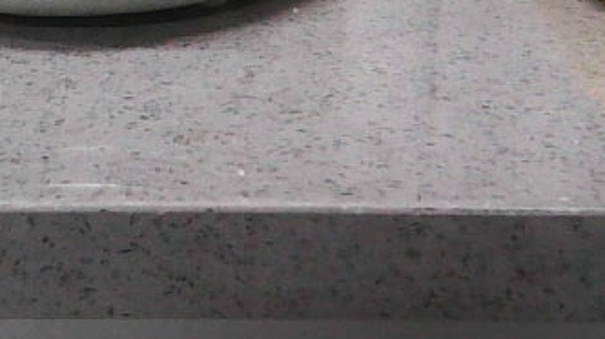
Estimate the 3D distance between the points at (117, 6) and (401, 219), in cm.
15.0
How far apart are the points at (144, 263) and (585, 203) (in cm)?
12.7
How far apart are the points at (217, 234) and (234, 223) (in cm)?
0.6
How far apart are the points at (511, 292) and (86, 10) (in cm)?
18.6
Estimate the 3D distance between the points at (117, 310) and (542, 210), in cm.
12.6
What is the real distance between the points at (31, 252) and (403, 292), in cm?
10.8
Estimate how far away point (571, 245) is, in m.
0.26
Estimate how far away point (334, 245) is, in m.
0.26
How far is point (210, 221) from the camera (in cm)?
25.3
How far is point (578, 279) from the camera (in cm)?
25.9
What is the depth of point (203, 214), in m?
0.25
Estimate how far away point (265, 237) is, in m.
0.26
